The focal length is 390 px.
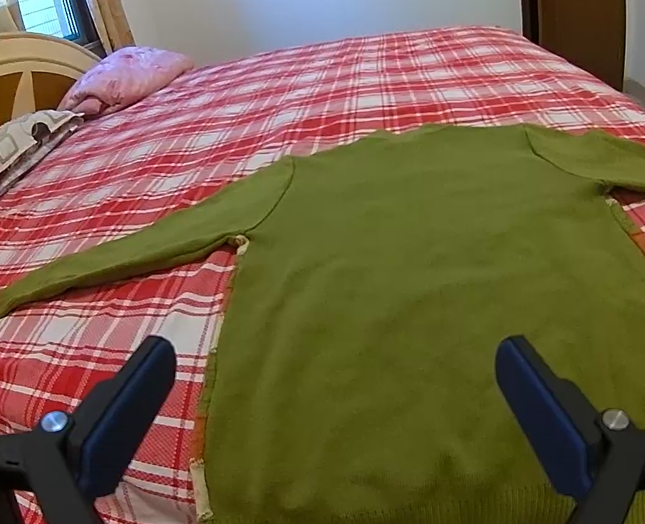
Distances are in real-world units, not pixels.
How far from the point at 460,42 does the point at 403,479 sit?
3.823ft

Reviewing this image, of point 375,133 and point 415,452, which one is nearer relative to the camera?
point 415,452

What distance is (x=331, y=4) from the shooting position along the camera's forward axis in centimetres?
201.4

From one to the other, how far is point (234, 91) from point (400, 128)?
613mm

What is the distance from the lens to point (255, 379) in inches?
10.90

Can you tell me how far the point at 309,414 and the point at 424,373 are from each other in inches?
3.37

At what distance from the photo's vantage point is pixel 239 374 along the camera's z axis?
28.1 cm

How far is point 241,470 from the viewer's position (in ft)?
0.750

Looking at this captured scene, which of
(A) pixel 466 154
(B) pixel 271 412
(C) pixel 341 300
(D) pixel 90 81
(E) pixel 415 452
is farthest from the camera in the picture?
(D) pixel 90 81

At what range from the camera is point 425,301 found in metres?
0.302

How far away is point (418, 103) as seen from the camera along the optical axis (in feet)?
2.097

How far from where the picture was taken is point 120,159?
749mm

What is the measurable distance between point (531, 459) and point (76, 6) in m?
2.432

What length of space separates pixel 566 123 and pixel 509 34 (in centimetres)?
88.7

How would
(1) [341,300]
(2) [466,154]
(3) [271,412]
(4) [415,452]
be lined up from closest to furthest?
(4) [415,452] → (3) [271,412] → (1) [341,300] → (2) [466,154]

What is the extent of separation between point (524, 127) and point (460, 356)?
0.384 m

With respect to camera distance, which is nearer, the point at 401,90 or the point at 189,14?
the point at 401,90

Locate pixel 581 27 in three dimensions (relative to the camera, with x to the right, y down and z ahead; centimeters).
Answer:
(174.7, -153.3, 177.3)

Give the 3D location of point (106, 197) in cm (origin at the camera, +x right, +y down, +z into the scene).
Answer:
(-39.1, -10.9, 60.8)

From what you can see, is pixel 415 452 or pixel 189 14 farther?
pixel 189 14

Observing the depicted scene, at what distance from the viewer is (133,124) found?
98.1 centimetres

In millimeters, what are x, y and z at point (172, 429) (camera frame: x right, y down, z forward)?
(-113, 129, 256)

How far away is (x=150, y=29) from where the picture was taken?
6.715ft
